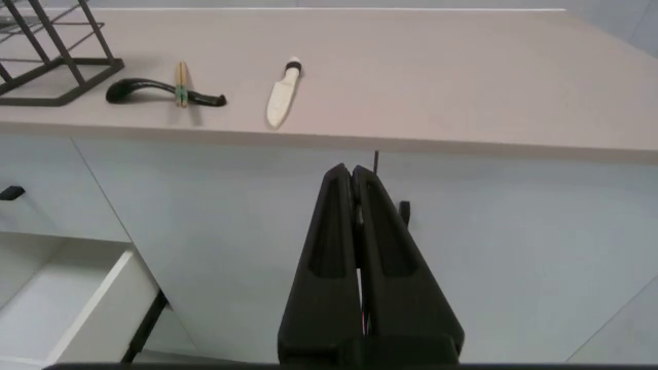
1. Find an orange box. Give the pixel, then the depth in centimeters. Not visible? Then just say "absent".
absent
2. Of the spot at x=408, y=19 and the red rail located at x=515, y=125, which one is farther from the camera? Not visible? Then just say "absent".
absent
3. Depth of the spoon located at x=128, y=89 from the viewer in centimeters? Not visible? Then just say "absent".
about 42.2 cm
